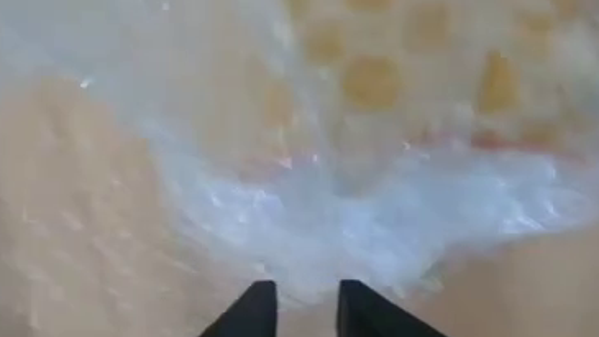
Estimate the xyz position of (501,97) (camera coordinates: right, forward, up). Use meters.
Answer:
(0.065, 0.181, 0.023)

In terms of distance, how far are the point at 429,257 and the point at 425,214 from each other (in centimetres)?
1.4

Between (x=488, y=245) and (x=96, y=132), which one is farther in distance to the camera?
(x=96, y=132)

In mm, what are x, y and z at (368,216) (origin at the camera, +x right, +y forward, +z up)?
(24, 187, -17)

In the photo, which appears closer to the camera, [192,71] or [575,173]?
[575,173]

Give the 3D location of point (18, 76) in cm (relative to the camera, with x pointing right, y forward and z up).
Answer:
(-13.2, 24.3, 4.3)

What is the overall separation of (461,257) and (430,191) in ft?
0.078

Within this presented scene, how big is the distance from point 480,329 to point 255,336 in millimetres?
119

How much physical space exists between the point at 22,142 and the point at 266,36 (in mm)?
125

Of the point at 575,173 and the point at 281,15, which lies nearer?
the point at 575,173

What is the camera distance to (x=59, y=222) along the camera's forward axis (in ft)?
0.740

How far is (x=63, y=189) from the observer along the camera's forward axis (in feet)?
0.746

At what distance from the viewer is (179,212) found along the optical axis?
0.685 ft

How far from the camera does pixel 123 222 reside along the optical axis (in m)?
0.216

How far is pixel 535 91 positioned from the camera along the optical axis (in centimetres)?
17.8

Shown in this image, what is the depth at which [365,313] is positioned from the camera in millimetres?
86

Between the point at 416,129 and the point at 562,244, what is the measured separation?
2.30 inches

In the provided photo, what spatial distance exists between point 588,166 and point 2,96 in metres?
0.244

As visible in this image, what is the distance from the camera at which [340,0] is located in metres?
0.203

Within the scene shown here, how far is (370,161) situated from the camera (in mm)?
190

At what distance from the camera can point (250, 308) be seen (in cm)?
8.6
